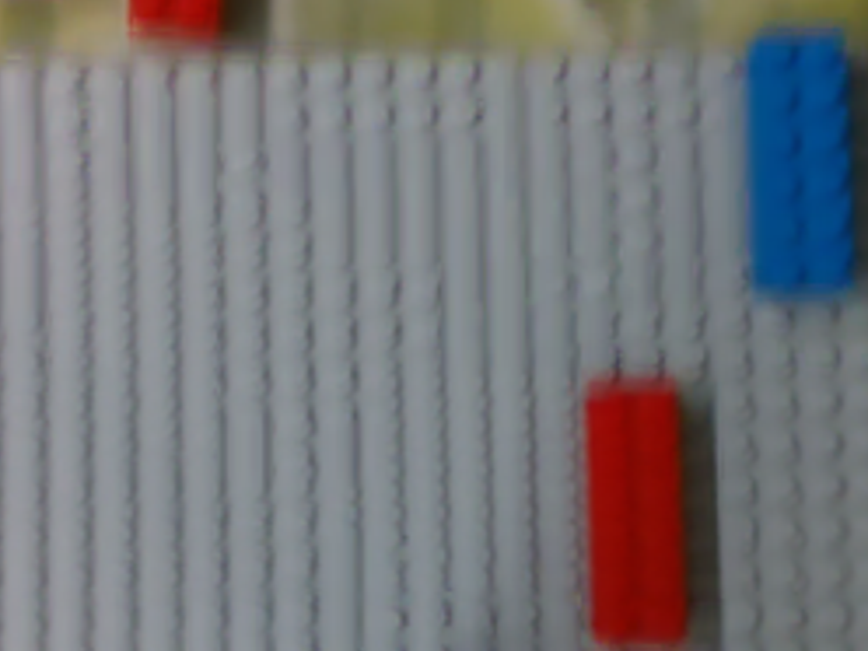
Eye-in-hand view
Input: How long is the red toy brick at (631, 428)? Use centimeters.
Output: I make the red toy brick at (631, 428) about 4.6 centimetres.
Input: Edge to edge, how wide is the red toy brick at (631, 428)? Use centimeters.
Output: Something like 1.6 centimetres.
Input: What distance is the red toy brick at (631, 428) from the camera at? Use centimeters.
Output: Close to 27.5 centimetres.
